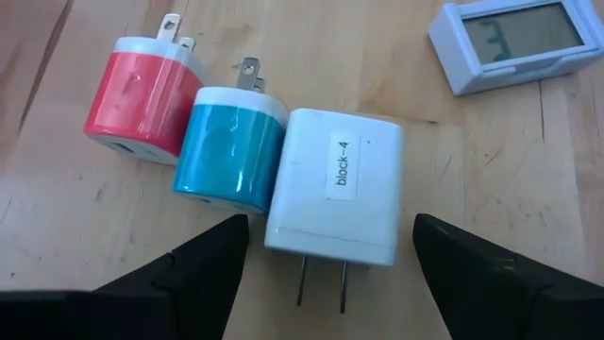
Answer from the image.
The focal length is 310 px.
### State the distance between the gripper fingertips and the small white plug-in charger block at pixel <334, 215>. Answer in cm.
about 2.6 cm

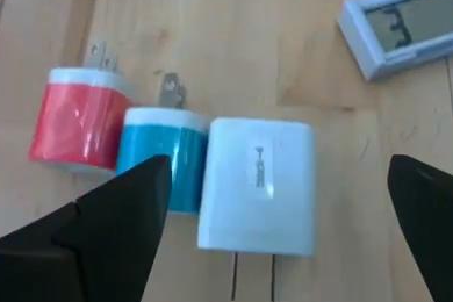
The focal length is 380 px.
### State the distance between the gripper fingertips and the small white plug-in charger block at pixel <260, 186>. Answer in cm.
about 1.6 cm

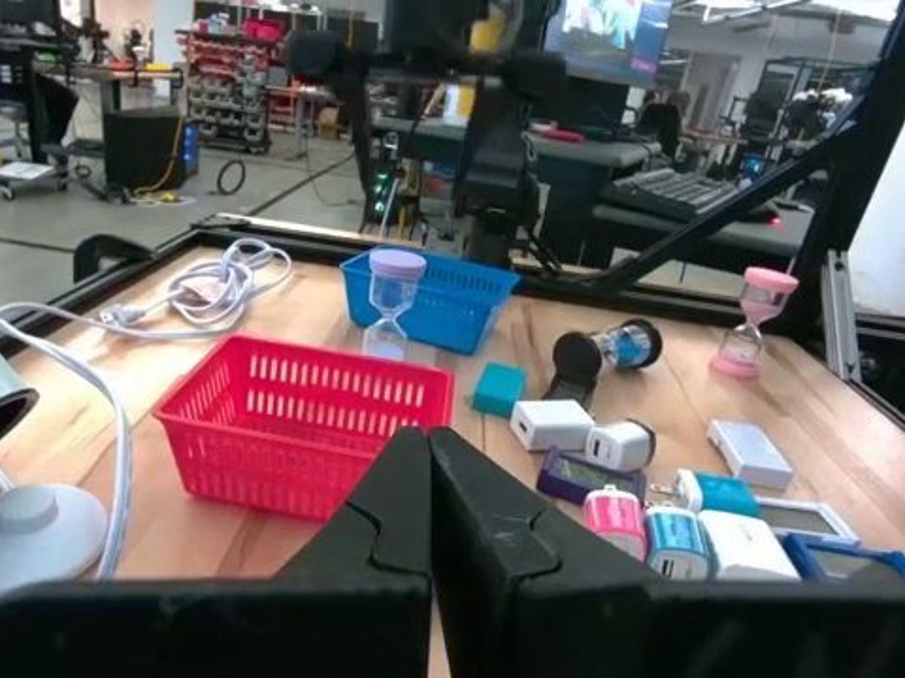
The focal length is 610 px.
### State the distance between the gripper fingertips and the blue digital clock at pixel <828, 562>. Answer in cm.
about 34.0 cm

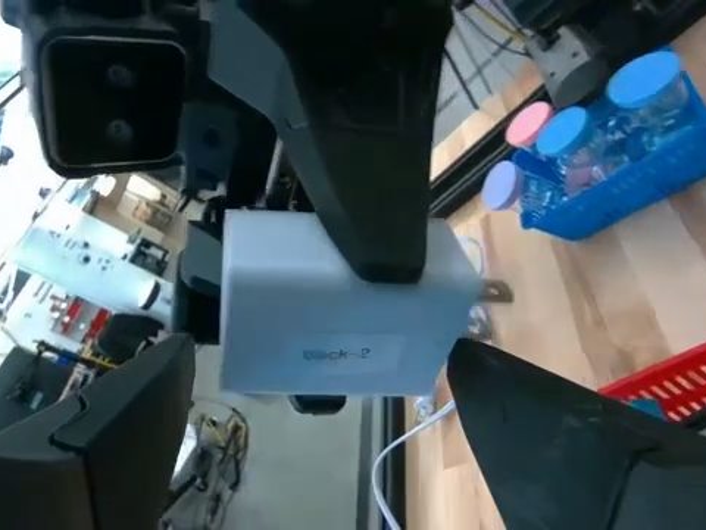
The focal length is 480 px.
### State the distance between the gripper fingertips and the red tray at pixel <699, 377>. Answer in cm.
about 30.7 cm

